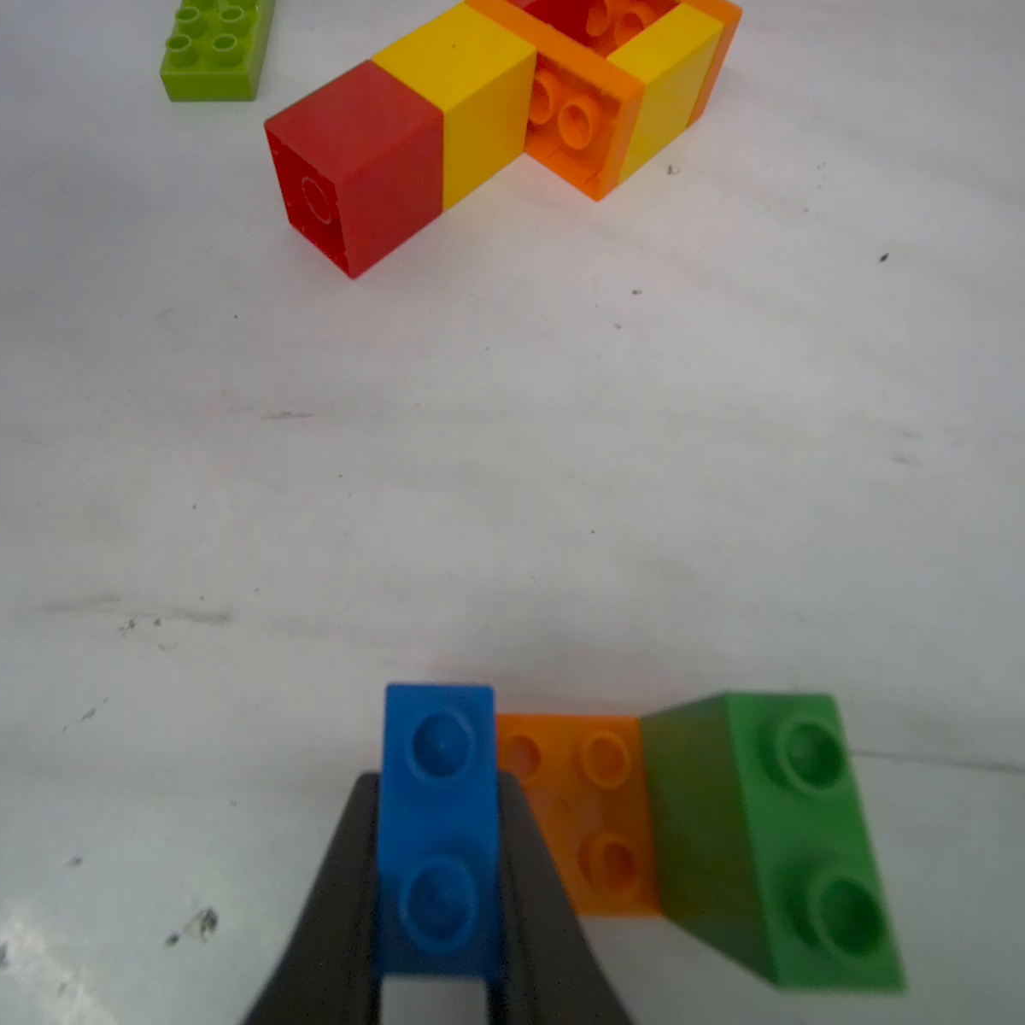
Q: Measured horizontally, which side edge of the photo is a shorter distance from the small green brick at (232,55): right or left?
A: left
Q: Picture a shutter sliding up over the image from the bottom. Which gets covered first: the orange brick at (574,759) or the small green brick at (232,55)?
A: the orange brick
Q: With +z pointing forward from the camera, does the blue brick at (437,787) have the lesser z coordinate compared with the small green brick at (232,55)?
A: yes
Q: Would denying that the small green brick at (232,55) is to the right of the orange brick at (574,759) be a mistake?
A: no
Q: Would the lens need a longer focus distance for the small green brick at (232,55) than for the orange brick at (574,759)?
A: yes
